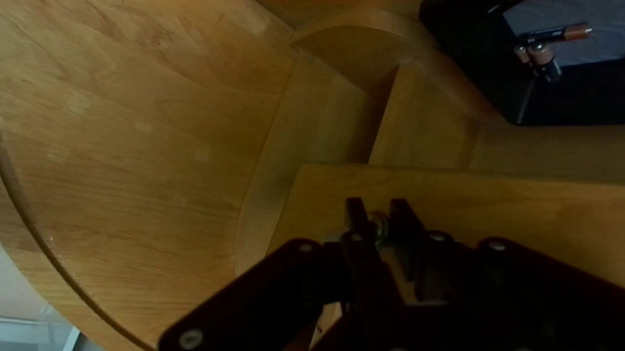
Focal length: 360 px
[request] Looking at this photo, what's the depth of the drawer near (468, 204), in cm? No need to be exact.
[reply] 16
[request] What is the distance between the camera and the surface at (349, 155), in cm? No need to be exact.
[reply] 43
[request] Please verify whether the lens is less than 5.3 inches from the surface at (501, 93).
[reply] No.
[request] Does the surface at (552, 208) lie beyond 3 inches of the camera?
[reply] Yes.
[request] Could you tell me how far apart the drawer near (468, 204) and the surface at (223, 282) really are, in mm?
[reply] 272
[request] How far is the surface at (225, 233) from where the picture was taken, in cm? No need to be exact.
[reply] 36
